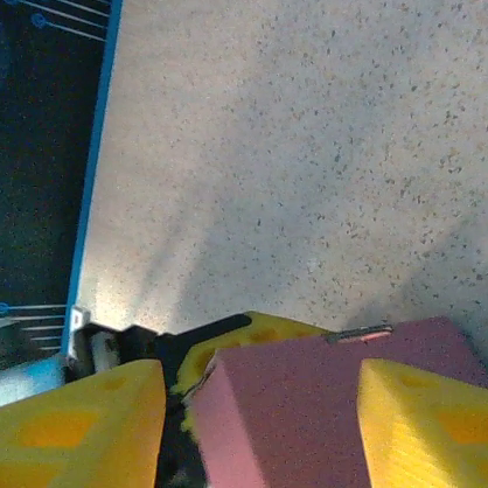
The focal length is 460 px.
Compared with the jaws, the pink box at (299, 406) is off to the right.
